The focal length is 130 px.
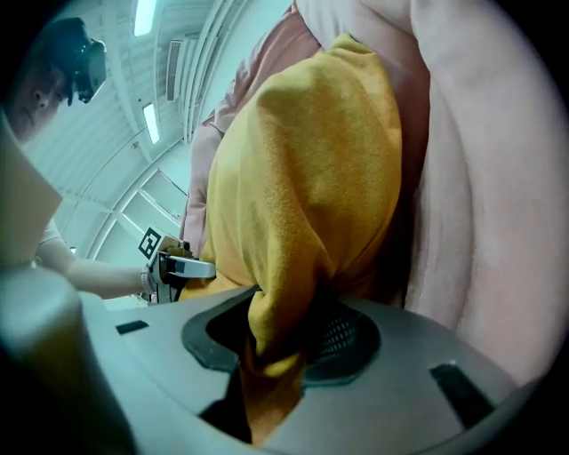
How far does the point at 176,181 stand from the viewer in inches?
122.57

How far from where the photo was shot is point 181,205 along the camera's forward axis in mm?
3271

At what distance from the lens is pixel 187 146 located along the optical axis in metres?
3.150

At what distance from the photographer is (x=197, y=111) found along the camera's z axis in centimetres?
233.8

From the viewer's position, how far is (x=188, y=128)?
2.603 m

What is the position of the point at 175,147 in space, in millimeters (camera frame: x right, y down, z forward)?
(-3156, -2157, 2974)

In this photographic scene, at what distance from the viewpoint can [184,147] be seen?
10.224 feet

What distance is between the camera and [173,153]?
9.764 feet

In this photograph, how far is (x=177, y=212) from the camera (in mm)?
3190

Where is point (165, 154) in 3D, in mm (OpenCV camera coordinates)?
(-3380, -1916, 2852)

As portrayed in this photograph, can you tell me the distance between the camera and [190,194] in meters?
0.357

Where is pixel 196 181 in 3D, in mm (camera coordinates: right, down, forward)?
(-258, -117, 349)
